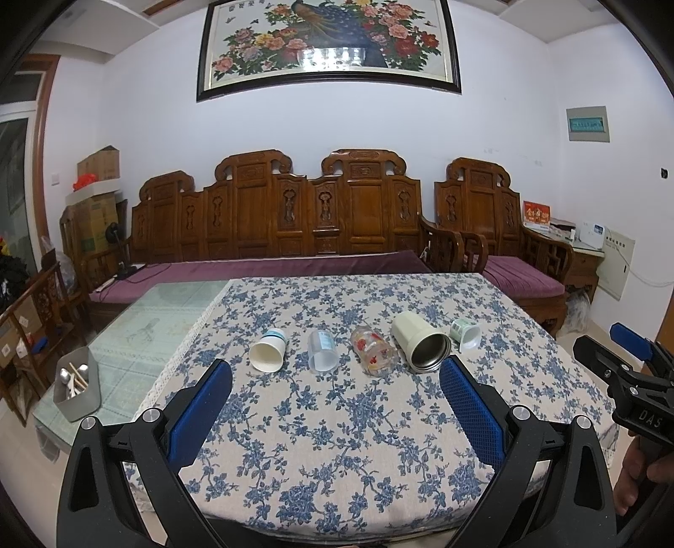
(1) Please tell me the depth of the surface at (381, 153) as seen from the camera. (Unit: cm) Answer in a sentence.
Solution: Seen from the camera, the surface at (381, 153) lies at a depth of 144 cm.
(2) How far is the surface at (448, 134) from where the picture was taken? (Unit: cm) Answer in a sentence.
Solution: From the lens, the surface at (448, 134) is about 139 cm away.
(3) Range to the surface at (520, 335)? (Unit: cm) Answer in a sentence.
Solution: In this image, the depth of the surface at (520, 335) is roughly 55 cm.
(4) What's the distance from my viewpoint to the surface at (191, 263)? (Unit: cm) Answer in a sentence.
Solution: From the viewpoint of this photo, the surface at (191, 263) is 150 cm away.
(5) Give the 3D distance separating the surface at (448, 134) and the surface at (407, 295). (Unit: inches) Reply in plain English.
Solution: Straight-line distance, the surface at (448, 134) to the surface at (407, 295): 52 in.
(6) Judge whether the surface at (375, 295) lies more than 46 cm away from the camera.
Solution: yes
